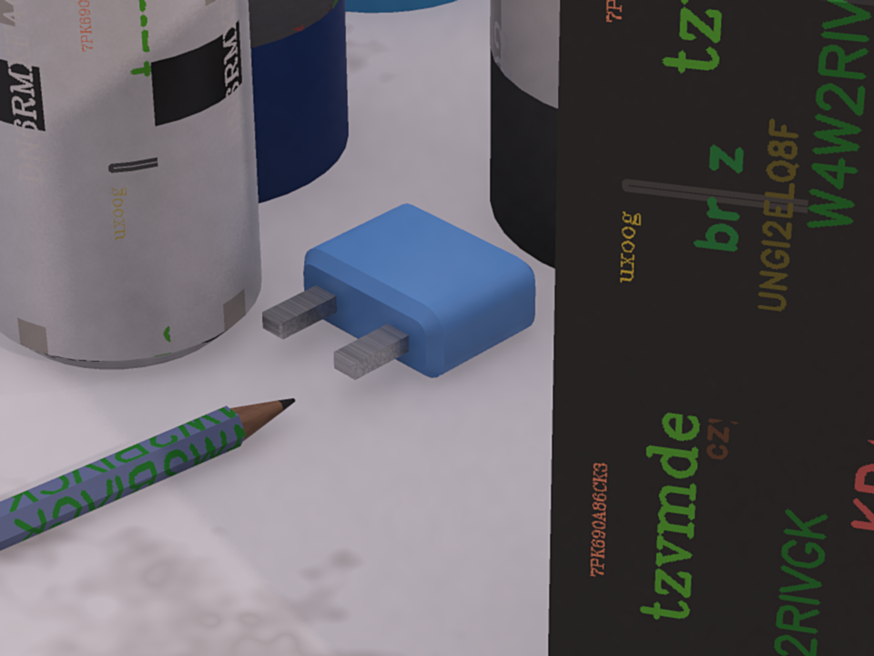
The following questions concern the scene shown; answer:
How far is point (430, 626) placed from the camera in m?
0.48

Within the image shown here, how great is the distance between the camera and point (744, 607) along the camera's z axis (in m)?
0.39

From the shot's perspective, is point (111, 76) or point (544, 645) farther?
point (111, 76)

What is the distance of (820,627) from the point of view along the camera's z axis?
39.0cm

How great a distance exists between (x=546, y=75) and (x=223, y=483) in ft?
0.38

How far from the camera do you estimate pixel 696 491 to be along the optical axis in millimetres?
383

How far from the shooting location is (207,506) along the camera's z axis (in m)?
0.52

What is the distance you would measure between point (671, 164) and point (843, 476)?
5.4 centimetres

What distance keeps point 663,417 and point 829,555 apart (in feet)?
0.10

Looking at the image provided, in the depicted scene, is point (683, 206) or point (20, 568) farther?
point (20, 568)

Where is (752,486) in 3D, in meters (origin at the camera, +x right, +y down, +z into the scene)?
(0.045, 0.023, 0.380)

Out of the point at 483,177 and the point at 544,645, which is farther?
the point at 483,177

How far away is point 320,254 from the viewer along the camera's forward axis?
0.56 m

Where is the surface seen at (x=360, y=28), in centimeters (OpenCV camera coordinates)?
(-2.0, -7.8, 69.6)

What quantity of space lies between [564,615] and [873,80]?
0.336ft

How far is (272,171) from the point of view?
615 millimetres

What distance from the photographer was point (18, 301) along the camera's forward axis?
0.55 m

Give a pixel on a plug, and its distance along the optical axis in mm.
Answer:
[410, 294], 548 mm
